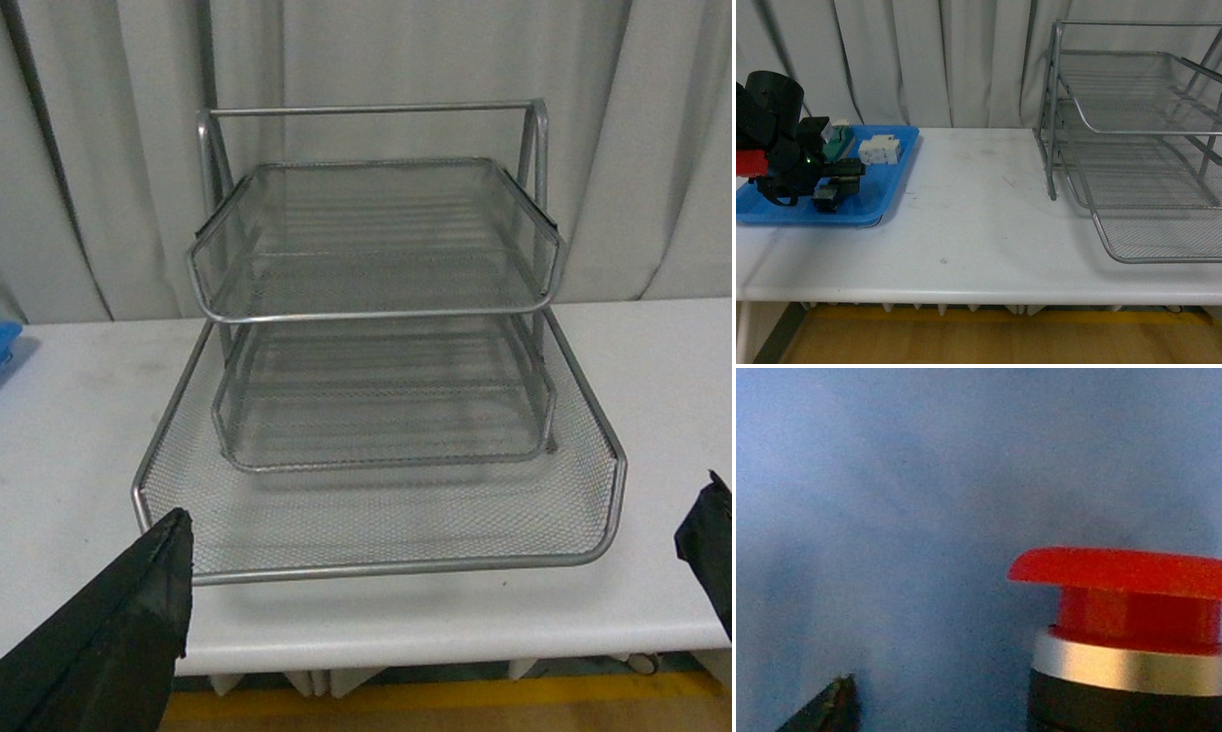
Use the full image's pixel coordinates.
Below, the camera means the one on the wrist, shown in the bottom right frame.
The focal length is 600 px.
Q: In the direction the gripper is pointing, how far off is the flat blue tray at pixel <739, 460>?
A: 0.030 m
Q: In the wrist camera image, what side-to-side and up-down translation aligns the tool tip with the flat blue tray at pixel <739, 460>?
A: 0.057 m to the left, then 0.029 m up
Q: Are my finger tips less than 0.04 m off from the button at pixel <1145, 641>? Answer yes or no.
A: yes
